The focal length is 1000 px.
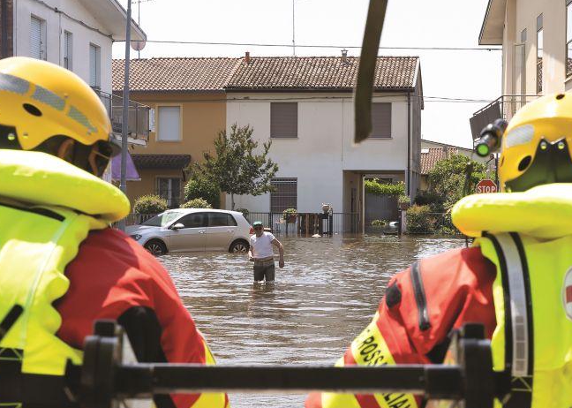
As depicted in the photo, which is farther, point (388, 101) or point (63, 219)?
point (388, 101)

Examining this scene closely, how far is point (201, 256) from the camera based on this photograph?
87.0 ft

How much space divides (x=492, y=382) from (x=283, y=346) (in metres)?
9.55

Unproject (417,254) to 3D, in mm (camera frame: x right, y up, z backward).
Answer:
(3713, -1428, -28151)

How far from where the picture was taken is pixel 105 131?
3.24m

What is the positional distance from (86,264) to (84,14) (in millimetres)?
30630

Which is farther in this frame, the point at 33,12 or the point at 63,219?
the point at 33,12

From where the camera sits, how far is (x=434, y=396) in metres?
1.66

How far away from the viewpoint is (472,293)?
2.60 m

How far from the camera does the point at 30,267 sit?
7.98 ft

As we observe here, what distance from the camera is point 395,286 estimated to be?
282 cm

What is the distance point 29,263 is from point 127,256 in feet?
1.02

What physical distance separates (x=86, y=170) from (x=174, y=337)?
2.60ft

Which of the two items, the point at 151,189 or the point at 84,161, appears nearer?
the point at 84,161

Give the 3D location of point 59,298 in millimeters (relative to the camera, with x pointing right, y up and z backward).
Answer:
(-558, -234, -2465)

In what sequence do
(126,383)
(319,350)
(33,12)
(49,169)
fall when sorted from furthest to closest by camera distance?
(33,12) > (319,350) > (49,169) > (126,383)

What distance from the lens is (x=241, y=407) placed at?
318 inches

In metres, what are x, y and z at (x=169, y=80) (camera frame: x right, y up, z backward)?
(-5.69, 6.04, -49.13)

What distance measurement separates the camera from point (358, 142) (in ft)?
6.56

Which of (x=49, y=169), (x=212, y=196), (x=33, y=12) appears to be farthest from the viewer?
(x=212, y=196)

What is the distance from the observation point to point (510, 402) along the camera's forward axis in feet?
8.05

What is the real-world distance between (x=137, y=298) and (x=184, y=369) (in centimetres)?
91

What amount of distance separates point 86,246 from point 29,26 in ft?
85.1
